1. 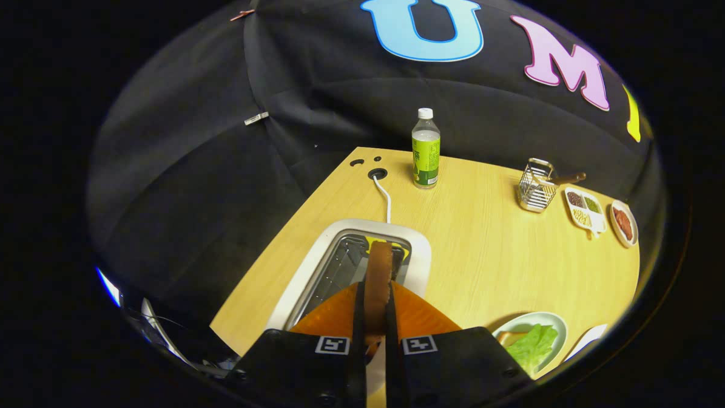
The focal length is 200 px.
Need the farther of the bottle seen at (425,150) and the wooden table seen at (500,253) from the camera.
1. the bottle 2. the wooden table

1. the bottle

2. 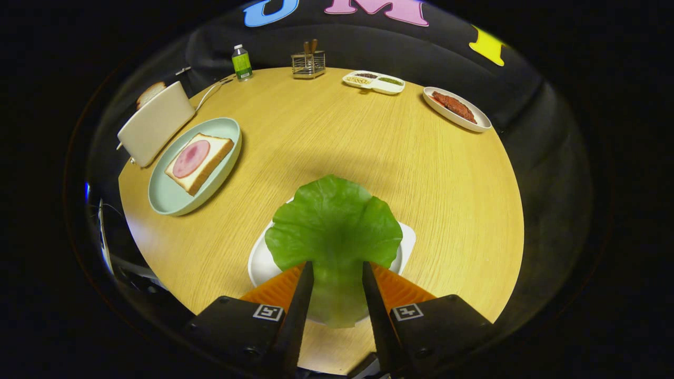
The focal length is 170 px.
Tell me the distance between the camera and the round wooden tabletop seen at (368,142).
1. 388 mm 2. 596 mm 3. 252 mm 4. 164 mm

3. 252 mm

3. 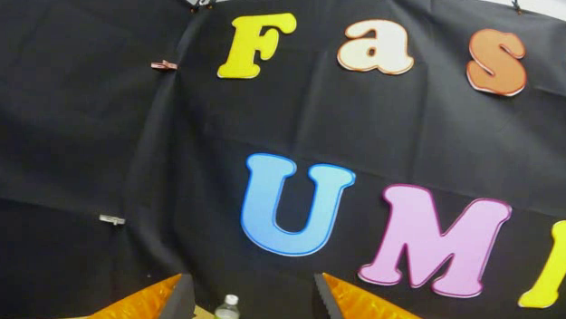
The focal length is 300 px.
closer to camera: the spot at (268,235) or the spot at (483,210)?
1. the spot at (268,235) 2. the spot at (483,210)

2. the spot at (483,210)

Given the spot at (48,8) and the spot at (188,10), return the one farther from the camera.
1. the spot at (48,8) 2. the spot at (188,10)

2. the spot at (188,10)

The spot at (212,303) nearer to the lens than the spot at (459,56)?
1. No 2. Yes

1. No

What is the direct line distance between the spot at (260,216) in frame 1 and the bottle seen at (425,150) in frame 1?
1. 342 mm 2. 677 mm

2. 677 mm

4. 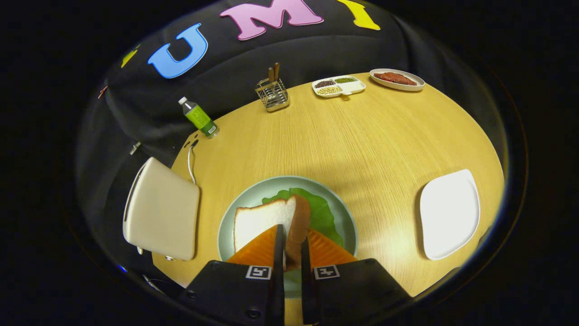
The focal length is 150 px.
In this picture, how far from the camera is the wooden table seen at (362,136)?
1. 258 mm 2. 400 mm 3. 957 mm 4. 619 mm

1. 258 mm

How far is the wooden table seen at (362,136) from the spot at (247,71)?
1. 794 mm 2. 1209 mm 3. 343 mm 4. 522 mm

4. 522 mm

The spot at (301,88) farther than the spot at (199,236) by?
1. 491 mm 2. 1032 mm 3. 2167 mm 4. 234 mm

4. 234 mm

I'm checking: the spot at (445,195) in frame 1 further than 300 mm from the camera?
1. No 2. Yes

2. Yes

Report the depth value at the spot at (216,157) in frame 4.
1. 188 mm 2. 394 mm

2. 394 mm

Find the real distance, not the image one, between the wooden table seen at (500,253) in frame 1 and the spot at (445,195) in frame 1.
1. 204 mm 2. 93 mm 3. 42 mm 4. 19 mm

1. 204 mm

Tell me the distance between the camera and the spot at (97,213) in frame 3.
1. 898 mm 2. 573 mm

1. 898 mm

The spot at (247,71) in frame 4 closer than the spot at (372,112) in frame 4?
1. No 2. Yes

1. No

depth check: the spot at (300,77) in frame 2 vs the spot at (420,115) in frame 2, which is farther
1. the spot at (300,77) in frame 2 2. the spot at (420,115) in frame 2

1. the spot at (300,77) in frame 2

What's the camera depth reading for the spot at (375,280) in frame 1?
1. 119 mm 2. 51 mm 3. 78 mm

1. 119 mm

